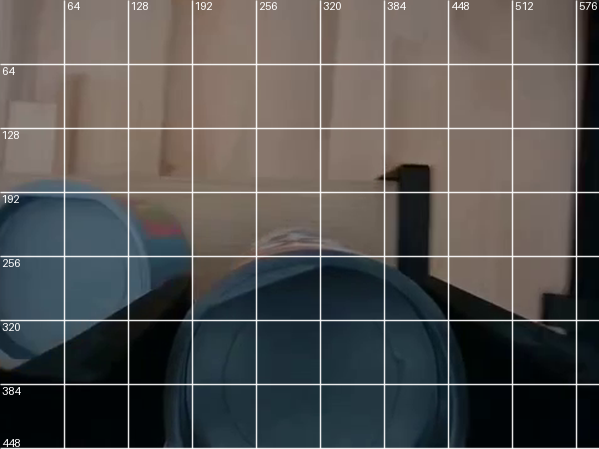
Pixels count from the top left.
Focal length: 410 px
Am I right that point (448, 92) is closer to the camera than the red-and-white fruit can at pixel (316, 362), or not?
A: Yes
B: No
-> B
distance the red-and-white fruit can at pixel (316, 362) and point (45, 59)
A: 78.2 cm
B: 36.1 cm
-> B
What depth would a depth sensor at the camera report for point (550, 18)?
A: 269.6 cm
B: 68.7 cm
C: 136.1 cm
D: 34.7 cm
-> D
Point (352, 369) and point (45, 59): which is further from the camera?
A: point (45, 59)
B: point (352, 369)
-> A
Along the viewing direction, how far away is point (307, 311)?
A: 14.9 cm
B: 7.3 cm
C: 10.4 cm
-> C
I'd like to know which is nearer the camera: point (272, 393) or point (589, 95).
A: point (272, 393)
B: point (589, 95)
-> A
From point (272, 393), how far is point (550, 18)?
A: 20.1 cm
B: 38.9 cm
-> B
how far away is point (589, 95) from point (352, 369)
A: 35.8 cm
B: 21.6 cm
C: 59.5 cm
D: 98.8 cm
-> A
